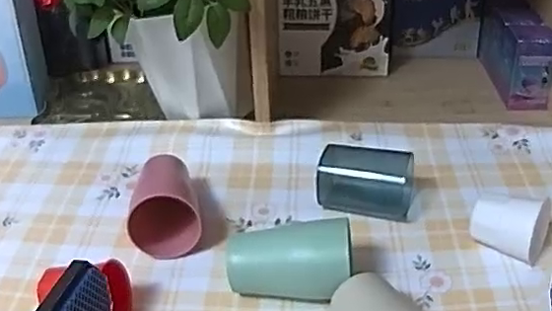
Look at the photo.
In the camera image, the white cup at (x=512, y=228) is absent from which side of the dark teal cup at (x=366, y=181): right or left?
Answer:
Left.
Calling sorted(objects, key=lambda o: o.y) on pixel coordinates with y pointing down, which is first, the dark teal cup at (x=366, y=181) or the white cup at (x=512, y=228)?
Answer:
The dark teal cup.
To help a person at the camera spot the white cup at (x=512, y=228), should I tell them it's left or right of the dark teal cup at (x=366, y=181)?
Answer:
Right.
